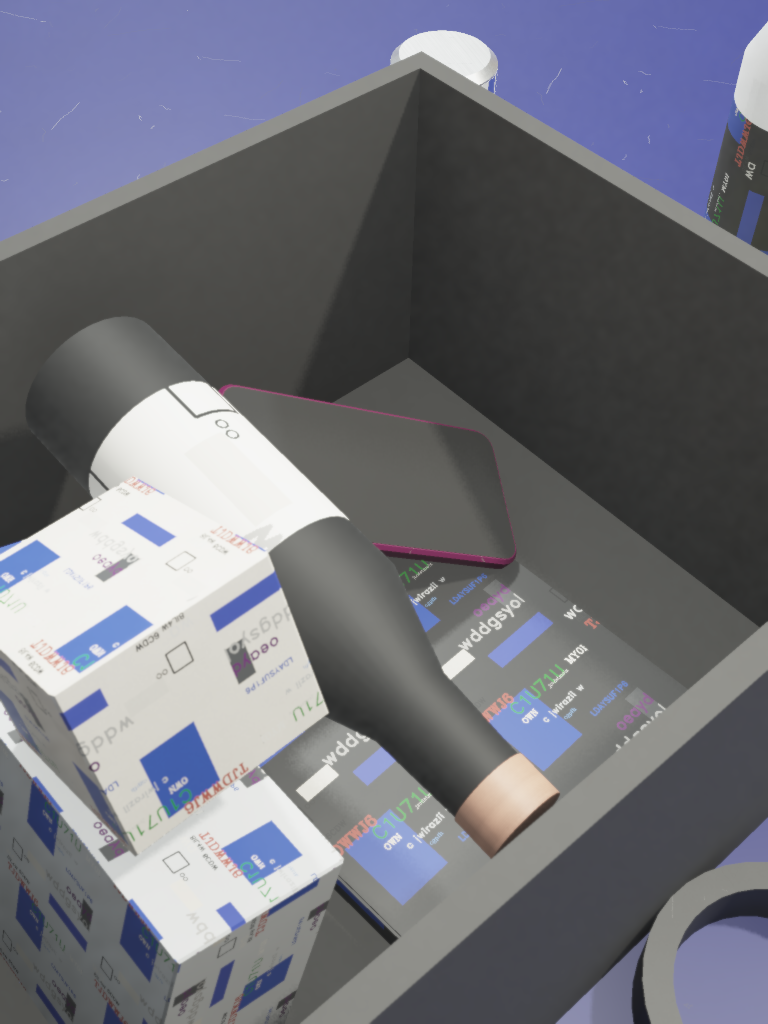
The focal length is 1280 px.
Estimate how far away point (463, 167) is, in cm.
56.0
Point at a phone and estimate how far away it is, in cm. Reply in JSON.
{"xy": [393, 476], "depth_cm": 54.3}
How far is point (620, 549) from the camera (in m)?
0.591
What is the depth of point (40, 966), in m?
0.419
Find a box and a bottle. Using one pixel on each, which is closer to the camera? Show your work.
Box: at (149, 658), depth ≈ 31.9 cm
Bottle: at (319, 560), depth ≈ 41.4 cm
Depths: 31.9 < 41.4
Answer: box
